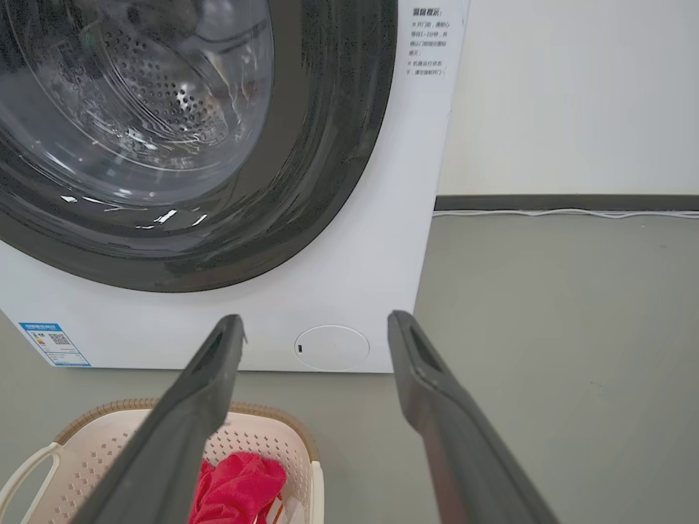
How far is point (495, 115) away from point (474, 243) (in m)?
0.320

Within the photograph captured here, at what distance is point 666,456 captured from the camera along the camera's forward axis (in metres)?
0.546

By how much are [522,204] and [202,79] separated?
0.991 meters

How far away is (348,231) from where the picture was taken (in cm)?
43.3

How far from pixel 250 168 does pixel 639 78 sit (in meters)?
1.009

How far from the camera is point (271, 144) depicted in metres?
0.353

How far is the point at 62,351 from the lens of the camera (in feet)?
1.909

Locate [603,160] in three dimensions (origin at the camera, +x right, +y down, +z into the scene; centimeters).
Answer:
(67.2, -26.8, 103.8)

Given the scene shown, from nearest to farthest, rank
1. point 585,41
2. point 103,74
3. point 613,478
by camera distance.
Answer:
point 103,74
point 613,478
point 585,41

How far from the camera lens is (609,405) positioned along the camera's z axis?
2.024ft

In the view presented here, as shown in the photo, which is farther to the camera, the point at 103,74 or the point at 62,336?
the point at 62,336

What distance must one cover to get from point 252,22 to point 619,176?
1.108 metres

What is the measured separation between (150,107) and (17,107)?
0.145 metres

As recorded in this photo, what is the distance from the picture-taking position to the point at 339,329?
21.66 inches

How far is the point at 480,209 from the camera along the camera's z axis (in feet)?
3.673

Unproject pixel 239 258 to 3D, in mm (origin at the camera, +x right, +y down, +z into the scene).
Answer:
(-134, -4, 423)

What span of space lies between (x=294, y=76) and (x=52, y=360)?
2.231ft

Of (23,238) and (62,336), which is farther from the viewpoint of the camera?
(62,336)

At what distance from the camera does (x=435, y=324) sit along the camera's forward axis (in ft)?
2.465

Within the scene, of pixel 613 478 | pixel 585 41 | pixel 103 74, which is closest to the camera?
pixel 103 74

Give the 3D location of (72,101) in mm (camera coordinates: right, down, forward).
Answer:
(-314, -184, 381)

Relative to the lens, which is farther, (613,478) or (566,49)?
(566,49)

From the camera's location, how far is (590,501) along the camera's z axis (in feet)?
1.599
